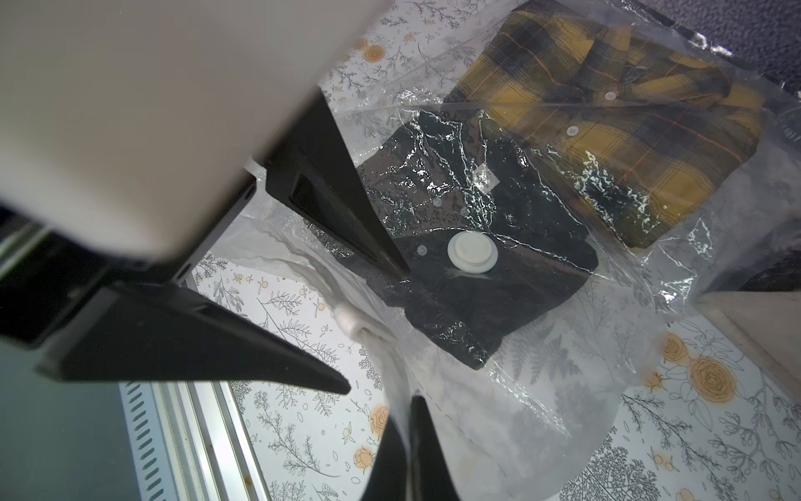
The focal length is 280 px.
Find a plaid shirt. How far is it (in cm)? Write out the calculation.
Pixel: (638, 124)
Opposite edges: (502, 24), (716, 188)
Span in the image = sqrt((716 - 502)**2 + (188 - 24)**2) = 270 px
Actual span ~ 31.8 cm
Distance from the camera = focal length * actual span / span in the image = 280 * 31.8 / 270 = 33.0 cm
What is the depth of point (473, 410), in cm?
29.8
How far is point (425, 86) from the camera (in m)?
0.453
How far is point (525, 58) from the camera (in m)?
0.374
